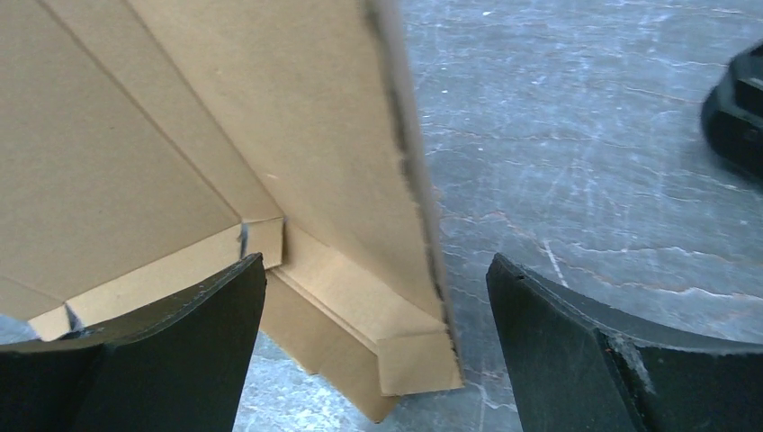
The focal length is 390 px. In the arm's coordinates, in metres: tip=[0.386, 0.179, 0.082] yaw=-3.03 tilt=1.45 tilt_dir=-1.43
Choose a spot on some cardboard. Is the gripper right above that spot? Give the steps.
Cardboard: at (210, 121)
Where the gripper would land: (403, 319)
Gap right in the picture ≈ -0.081 m
Gap up in the picture ≈ 0.076 m
Picture right, in the arm's axes = (cos(yaw), sin(yaw)) = (cos(-3.03), sin(-3.03)) = (-0.994, -0.111)
Picture up, in the arm's axes = (-sin(yaw), cos(yaw)) = (0.111, -0.994)
Move = gap right × picture right + gap up × picture up = -0.081 × (-0.994, -0.111) + 0.076 × (0.111, -0.994) = (0.089, -0.067) m
Target = tip + move = (0.386, 0.179) + (0.089, -0.067) = (0.475, 0.112) m
Length of the move = √(0.089² + (-0.067)²) = 0.111 m
Lined up (within 0.02 m)? 0.111 ≥ 0.02, so no
